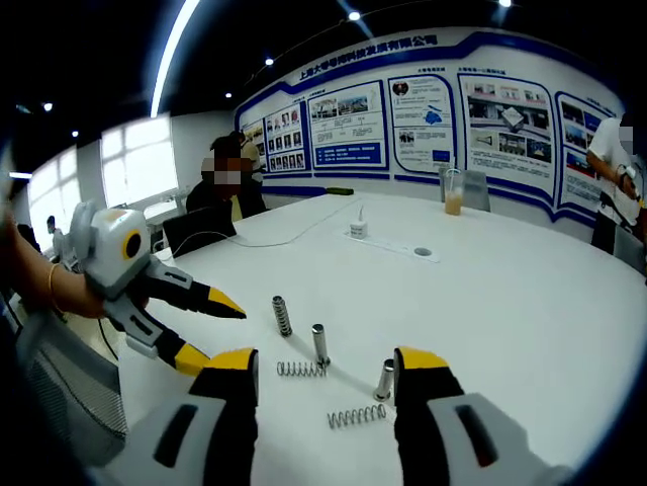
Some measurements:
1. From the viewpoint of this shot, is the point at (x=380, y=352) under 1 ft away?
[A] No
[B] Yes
[B] Yes
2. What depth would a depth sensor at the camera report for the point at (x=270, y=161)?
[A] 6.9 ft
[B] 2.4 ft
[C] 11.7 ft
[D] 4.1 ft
[C] 11.7 ft
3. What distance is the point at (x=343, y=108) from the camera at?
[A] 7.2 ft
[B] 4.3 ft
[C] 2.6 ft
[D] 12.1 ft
[A] 7.2 ft
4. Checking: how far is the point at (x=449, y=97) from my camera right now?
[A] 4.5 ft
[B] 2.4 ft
[A] 4.5 ft
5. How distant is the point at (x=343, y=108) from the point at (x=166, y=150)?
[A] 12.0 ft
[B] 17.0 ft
[A] 12.0 ft
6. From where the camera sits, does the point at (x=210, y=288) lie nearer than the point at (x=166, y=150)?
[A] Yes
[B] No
[A] Yes
